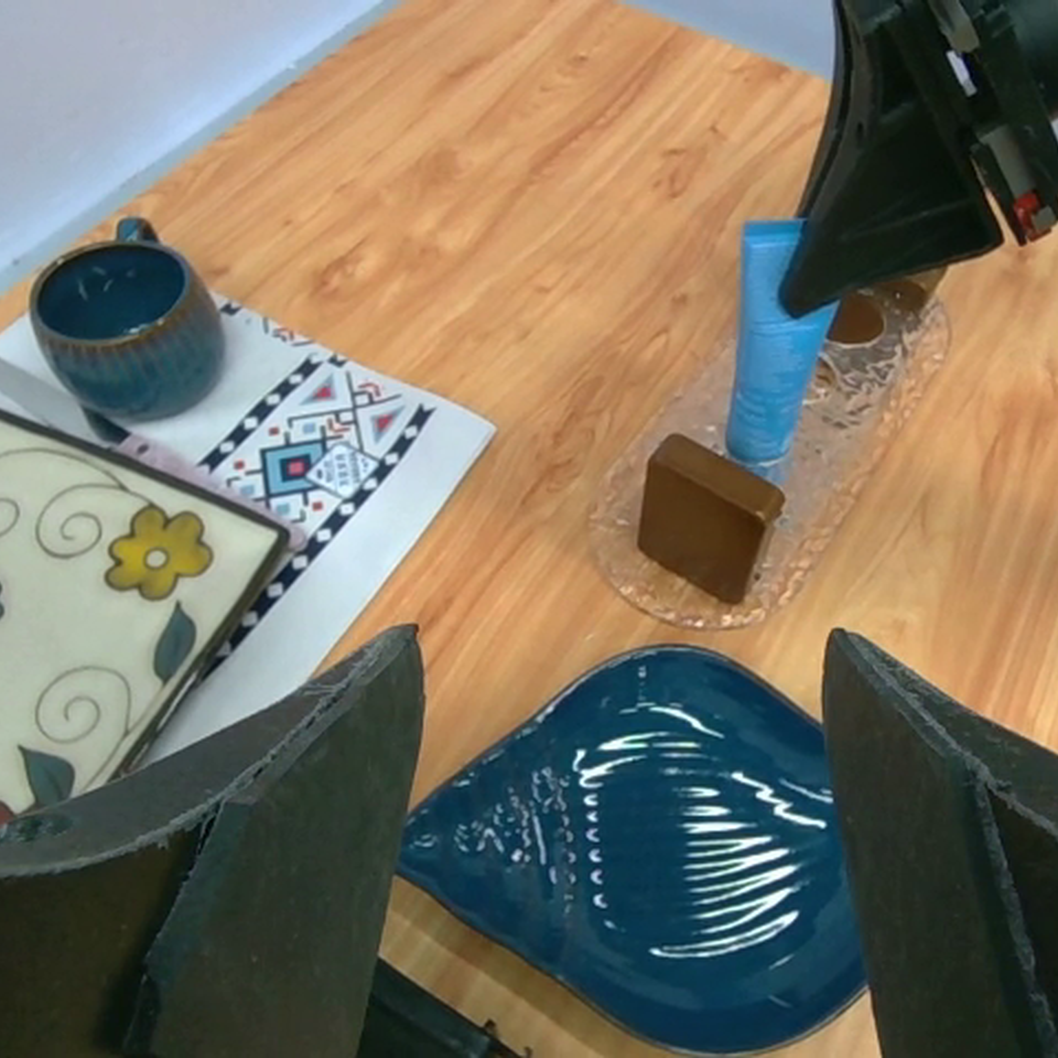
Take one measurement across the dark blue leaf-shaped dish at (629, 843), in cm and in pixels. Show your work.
Actual size ≈ 14.5 cm
Edge pixels: (577, 991), (776, 692)
Apparent size = sqrt((776 - 577)^2 + (991 - 692)^2) = 359 px
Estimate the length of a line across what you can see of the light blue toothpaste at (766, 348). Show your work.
Actual size ≈ 3.3 cm
Edge pixels: (738, 346), (819, 353)
Apparent size = sqrt((819 - 738)^2 + (353 - 346)^2) = 81 px
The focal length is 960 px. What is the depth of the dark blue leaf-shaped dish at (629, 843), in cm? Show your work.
Depth = focal length * actual size / apparent size = 960 * 14.5 / 359 = 38.8 cm
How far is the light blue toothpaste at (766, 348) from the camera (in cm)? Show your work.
Depth = focal length * actual size / apparent size = 960 * 3.3 / 81 = 39.1 cm
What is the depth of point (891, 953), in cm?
11.0
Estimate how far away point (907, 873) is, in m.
0.10
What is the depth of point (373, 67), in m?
0.69
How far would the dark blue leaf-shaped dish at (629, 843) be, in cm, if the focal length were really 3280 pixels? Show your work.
Depth = focal length * actual size / apparent size = 3280 * 14.5 / 359 = 132.5 cm
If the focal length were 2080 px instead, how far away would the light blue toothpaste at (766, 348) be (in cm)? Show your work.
Depth = focal length * actual size / apparent size = 2080 * 3.3 / 81 = 84.7 cm
